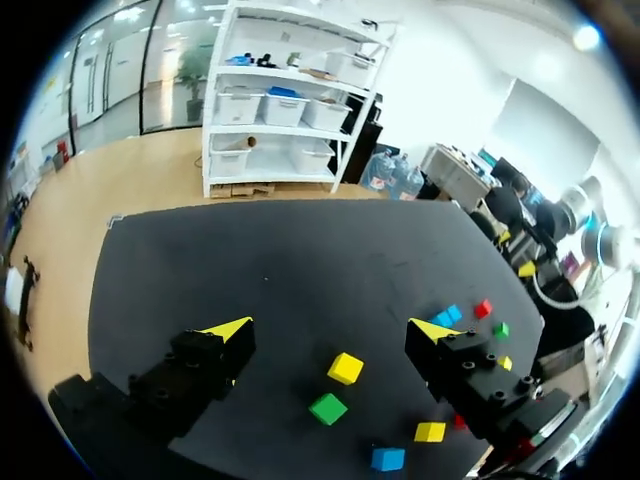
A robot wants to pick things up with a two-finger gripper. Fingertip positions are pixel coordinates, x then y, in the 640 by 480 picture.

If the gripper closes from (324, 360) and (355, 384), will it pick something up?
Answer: Yes

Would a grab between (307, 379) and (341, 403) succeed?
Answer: No

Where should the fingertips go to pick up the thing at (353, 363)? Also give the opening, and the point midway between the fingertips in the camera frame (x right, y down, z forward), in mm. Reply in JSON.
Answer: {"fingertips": [[324, 360], [359, 378]], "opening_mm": 53, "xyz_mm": [16, 163, 238]}

